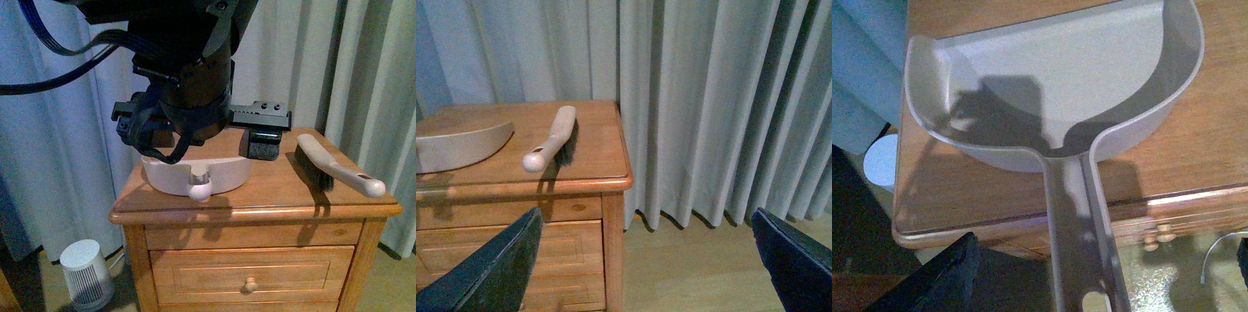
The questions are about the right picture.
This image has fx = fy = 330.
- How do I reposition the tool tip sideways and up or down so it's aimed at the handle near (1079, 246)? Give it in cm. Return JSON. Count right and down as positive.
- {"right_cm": -1, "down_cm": 4}
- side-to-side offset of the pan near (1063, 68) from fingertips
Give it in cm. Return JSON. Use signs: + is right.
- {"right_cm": -2}
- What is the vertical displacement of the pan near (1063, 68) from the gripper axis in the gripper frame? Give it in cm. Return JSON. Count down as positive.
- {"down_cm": -1}
